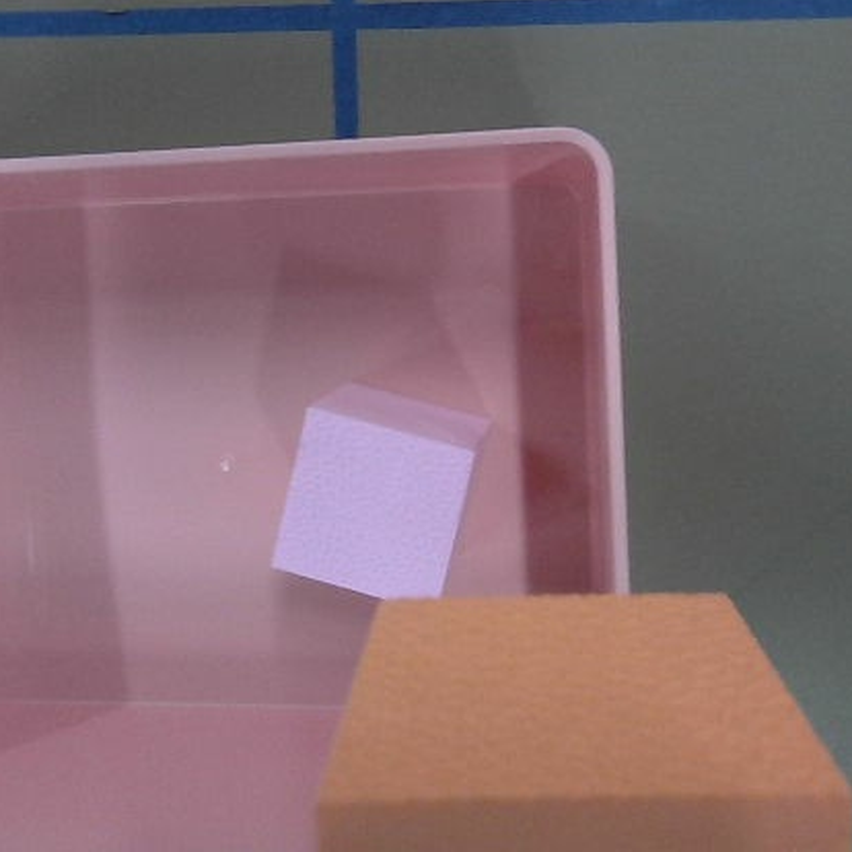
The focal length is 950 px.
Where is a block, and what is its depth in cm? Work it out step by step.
Location: (562, 723)
Endpoints: (342, 723), (807, 723)
Size in pixels = 807 − 342 = 465 px
Real size ≈ 4.8 cm
Depth = focal length × real size ÷ size in pixels = 950 × 4.8 ÷ 465 = 9.8 cm
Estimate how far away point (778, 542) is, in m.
0.39
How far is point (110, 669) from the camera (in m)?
0.42
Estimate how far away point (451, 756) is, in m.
0.09
